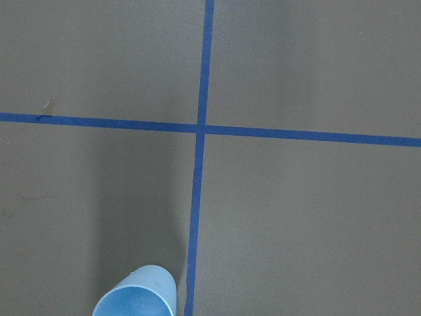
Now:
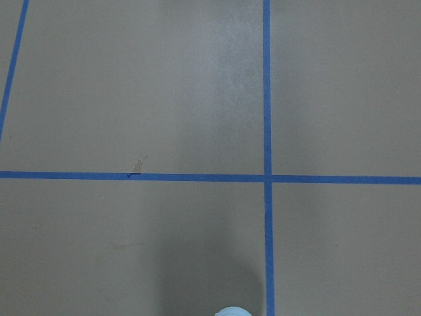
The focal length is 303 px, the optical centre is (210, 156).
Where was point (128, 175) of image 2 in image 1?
[38, 117]
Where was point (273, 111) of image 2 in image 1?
[213, 48]
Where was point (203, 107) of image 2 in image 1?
[129, 38]
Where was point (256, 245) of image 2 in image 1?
[182, 202]
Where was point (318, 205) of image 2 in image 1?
[253, 161]
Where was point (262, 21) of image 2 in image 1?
out of view
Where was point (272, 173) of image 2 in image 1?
[206, 123]
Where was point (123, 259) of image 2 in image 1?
[34, 212]
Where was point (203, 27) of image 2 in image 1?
out of view
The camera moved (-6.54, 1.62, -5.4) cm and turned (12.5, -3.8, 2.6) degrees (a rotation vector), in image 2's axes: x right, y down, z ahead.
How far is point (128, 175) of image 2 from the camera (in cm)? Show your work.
Match in image 1: (38, 117)
Lens distortion: small
Corrected for the turn = (38, 117) rotated by (-12.5, 3.8, -2.6) degrees = (64, 191)
Shift in x = 64 - 128 = -64 px
Pixels from centre = 64 - 210 = -146 px
Depth = (focal length * move right - pixels from centre * move ahead) / shift = (303 * (-6.54) - (-146) * (-5.4)) / (-64) = (-1981.62 - 788.4) / (-64) = -2770.02 / (-64) = 43.3 cm
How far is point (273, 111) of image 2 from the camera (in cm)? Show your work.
Match in image 1: (213, 48)
Lens distortion: small
Corrected for the turn = (213, 48) rotated by (-12.5, 3.8, -2.6) degrees = (229, 118)
Shift in x = 229 - 273 = -44 px
Pixels from centre = 229 - 210 = 19 px
Depth = (focal length * move right - pixels from centre * move ahead) / shift = (303 * (-6.54) - 19 * (-5.4)) / (-44) = (-1981.62 - (-102.6)) / (-44) = -1879.02 / (-44) = 42.7 cm
